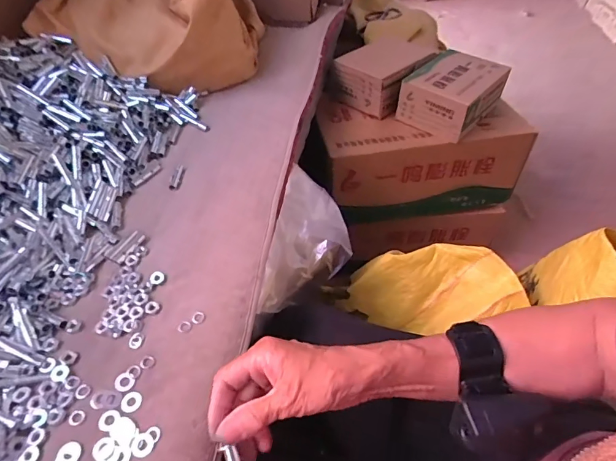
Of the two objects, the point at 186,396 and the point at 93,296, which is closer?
the point at 186,396

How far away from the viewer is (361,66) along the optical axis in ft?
2.429

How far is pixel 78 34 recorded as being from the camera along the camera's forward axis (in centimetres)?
59.9

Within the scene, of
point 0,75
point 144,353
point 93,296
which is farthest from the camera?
point 0,75

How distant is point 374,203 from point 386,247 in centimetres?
15.6

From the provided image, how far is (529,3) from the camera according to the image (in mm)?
1802

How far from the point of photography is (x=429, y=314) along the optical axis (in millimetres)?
618

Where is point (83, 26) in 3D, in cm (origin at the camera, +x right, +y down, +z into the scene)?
(-32.5, -29.6, 60.2)

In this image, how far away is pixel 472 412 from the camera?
295 millimetres

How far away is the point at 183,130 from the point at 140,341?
0.332 meters

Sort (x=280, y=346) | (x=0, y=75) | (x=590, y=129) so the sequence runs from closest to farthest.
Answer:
1. (x=280, y=346)
2. (x=0, y=75)
3. (x=590, y=129)

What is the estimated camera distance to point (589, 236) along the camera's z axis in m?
0.509

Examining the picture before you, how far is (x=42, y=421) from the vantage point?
0.340 metres

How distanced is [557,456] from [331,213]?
0.370 meters

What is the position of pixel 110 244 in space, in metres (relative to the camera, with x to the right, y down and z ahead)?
(-0.218, 0.016, 0.458)

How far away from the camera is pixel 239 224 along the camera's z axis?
0.473m

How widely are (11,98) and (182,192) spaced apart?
9.68 inches

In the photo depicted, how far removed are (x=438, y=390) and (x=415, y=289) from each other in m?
0.281

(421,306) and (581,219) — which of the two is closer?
(421,306)

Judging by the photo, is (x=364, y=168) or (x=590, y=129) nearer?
(x=364, y=168)

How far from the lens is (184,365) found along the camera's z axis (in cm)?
37.6

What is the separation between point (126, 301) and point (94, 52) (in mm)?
392

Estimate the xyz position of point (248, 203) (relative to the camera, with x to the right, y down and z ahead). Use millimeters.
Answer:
(-72, -33, 497)
